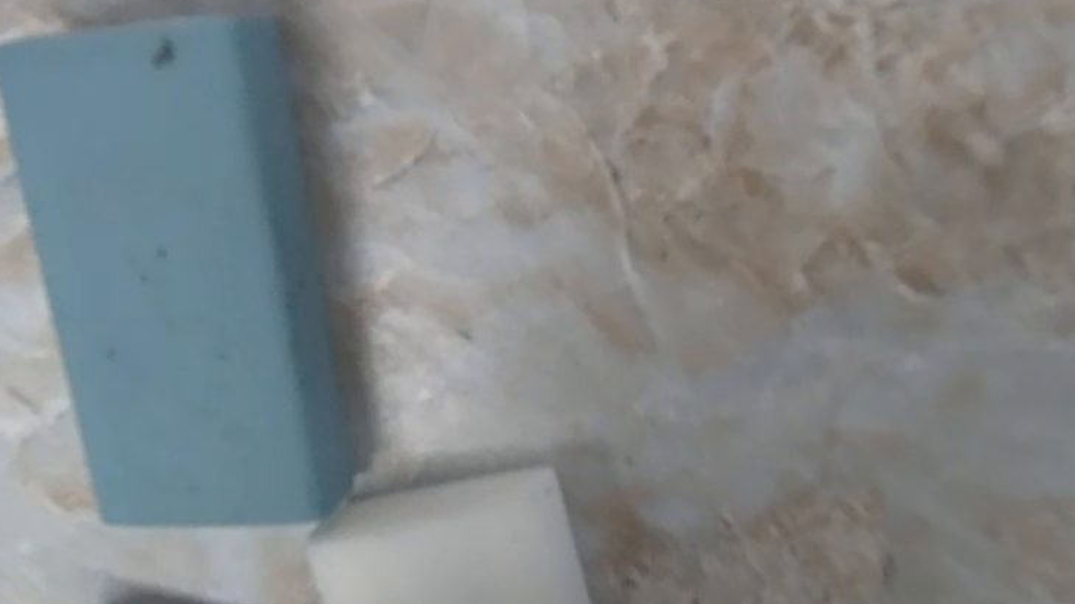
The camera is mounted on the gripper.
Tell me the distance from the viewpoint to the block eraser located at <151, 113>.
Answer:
86 mm
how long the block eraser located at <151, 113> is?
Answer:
44 mm
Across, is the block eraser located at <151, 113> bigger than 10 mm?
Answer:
yes
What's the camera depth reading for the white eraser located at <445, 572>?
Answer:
95 mm
